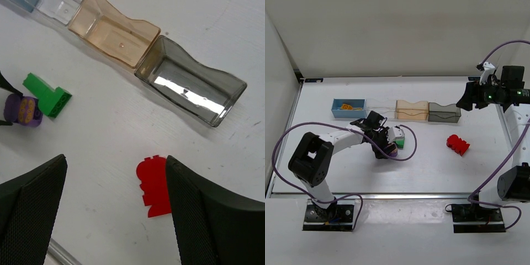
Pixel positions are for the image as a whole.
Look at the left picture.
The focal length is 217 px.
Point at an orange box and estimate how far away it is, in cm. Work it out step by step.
Position in the image: (113, 33)
Edges: (101, 51), (122, 14)
Span in pixels = √((122 - 101)² + (51 - 14)²) = 43 px
Actual span ≈ 8.2 cm
Depth = focal length · actual span / span in pixels = 217 · 8.2 / 43 = 41.4 cm
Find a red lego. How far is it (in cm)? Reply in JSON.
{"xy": [153, 185], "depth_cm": 37.4}
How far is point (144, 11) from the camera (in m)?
0.433
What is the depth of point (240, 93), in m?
0.319
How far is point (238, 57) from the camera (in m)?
0.382
